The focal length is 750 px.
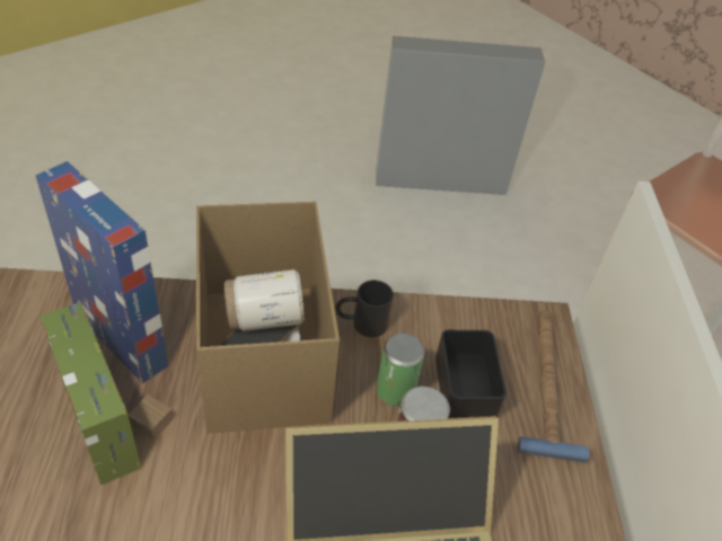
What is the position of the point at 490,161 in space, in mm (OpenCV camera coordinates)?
(488, -411, 2840)

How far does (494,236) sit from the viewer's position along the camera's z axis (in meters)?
2.797

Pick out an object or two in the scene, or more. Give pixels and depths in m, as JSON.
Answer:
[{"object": "bin", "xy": [470, 373], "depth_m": 1.324}, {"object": "block", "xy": [150, 417], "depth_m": 1.178}, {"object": "box", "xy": [106, 268], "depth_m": 1.085}, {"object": "hammer", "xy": [549, 405], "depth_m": 1.265}]

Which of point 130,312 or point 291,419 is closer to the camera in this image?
point 130,312

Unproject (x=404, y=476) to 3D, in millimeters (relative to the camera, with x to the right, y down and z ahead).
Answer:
(62, 293, 1070)

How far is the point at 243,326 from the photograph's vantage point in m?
1.182

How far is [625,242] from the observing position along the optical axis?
1.293m

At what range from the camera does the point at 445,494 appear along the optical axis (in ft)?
3.568

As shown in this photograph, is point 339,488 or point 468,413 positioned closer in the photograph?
point 339,488

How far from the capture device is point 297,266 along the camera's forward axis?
1379mm

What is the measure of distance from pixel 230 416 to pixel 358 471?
23.8 cm

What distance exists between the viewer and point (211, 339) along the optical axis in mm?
1326

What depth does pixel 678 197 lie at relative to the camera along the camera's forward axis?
7.570 ft

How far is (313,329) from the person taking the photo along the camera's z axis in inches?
53.60

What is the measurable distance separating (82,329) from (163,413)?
182mm

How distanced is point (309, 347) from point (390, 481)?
0.223 meters

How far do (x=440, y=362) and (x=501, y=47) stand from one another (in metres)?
1.606
